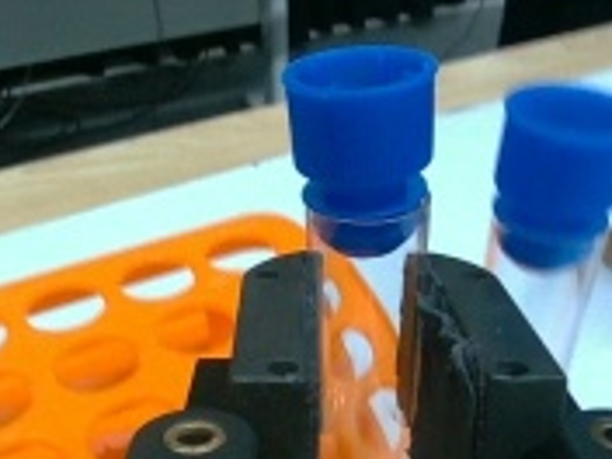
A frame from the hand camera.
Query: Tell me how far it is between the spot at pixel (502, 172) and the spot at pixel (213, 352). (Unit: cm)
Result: about 8.6 centimeters
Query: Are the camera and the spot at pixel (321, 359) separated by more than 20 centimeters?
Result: nope
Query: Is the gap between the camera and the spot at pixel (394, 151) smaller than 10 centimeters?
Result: yep
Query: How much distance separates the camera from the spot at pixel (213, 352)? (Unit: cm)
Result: about 15.9 centimeters
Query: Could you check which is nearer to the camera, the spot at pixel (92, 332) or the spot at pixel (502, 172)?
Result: the spot at pixel (502, 172)
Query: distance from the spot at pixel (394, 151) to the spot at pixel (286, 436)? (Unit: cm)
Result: about 3.0 centimeters
